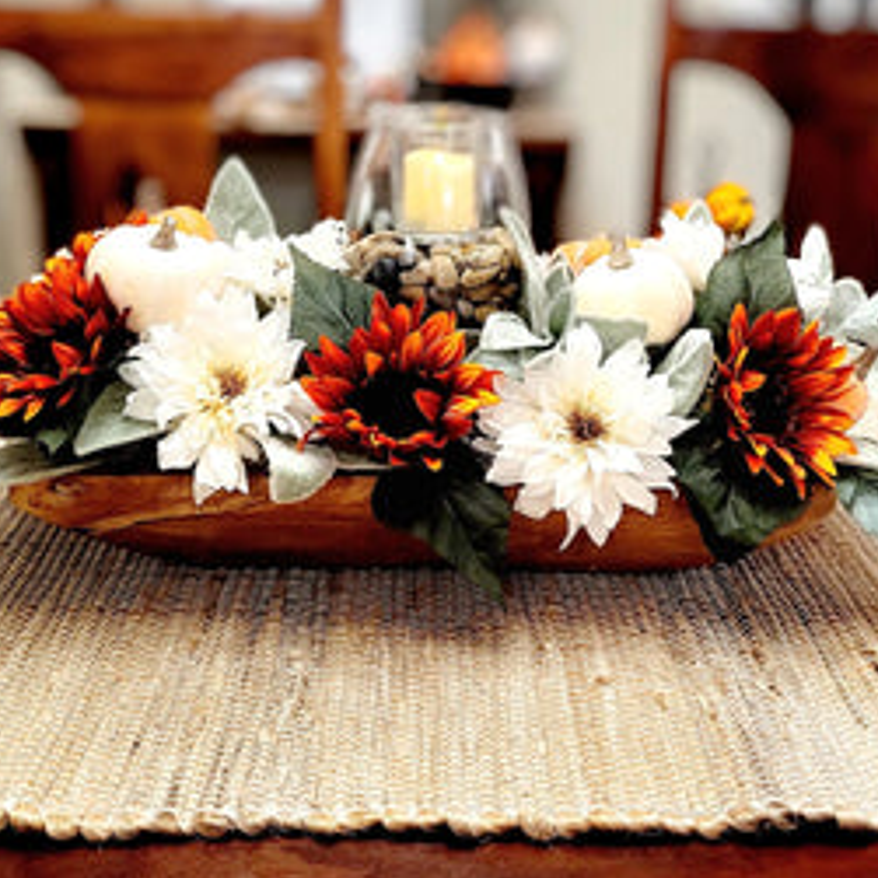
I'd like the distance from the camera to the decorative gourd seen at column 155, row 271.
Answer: 101.0cm
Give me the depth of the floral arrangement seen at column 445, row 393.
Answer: 95.7cm
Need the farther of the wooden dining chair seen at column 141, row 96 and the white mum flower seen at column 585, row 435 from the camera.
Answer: The wooden dining chair
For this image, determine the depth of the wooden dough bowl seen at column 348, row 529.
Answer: 102.1cm
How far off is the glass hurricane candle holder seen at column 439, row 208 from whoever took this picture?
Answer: 115.4cm
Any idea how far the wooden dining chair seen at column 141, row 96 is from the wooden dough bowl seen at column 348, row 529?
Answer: 102.0cm
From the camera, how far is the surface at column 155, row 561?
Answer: 106.6cm
